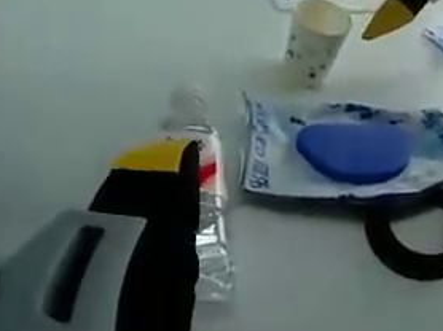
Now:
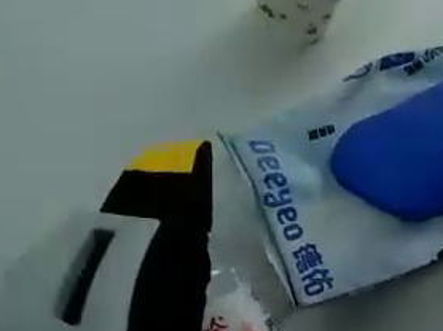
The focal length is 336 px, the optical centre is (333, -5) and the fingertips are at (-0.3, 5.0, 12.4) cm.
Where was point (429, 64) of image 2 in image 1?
[377, 115]
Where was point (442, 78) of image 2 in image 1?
[382, 124]
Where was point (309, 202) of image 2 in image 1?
[276, 146]
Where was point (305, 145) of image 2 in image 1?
[285, 122]
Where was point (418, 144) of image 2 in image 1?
[352, 146]
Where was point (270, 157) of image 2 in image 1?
[264, 114]
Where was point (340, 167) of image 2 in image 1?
[300, 140]
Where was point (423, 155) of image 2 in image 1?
[352, 152]
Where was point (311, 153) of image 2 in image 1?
[287, 128]
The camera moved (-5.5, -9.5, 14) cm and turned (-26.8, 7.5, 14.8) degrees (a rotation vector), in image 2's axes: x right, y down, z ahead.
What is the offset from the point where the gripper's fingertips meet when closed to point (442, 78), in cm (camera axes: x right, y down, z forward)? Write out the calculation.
Match in image 1: (382, 124)
Lens distortion: small
Without the rotation = (382, 124) rotated by (26.8, -7.5, -14.8) degrees = (345, -48)
Shift in y = -48 − 78 = -126 px
Pixels from centre = -48 − (-5) = -43 px
Depth = (focal length × move down − pixels from centre × move ahead) ÷ shift = (336 × (-9.5) − (-43) × 14) ÷ (-126) = (-3192 − (-602)) ÷ (-126) = -2590 ÷ (-126) = 20.6 cm
Right of the camera ≈ 7.1 cm
Down from the camera ≈ 5.5 cm
Offset = (right, down, depth) − fingertips = (7.1, 5.5, 20.6) − (-0.3, 5.0, 12.4) = (7.4, 0.5, 8.2) cm
Would closing now pinch that exact spot? no
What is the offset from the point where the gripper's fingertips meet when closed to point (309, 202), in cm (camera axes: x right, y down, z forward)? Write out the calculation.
Match in image 1: (276, 146)
Lens distortion: large, but it has little effect on this depth
Without the rotation = (276, 146) rotated by (26.8, -7.5, -14.8) degrees = (256, -3)
Shift in y = -3 − 202 = -205 px
Pixels from centre = -3 − (-5) = 2 px
Depth = (focal length × move down − pixels from centre × move ahead) ÷ shift = (336 × (-9.5) − 2 × 14) ÷ (-205) = (-3192 − 28) ÷ (-205) = -3220 ÷ (-205) = 15.7 cm
Right of the camera ≈ -1.3 cm
Down from the camera ≈ 11.3 cm
Offset = (right, down, depth) − fingertips = (-1.3, 11.3, 15.7) − (-0.3, 5.0, 12.4) = (-1.0, 6.3, 3.3) cm
Would closing now pinch that exact spot? no
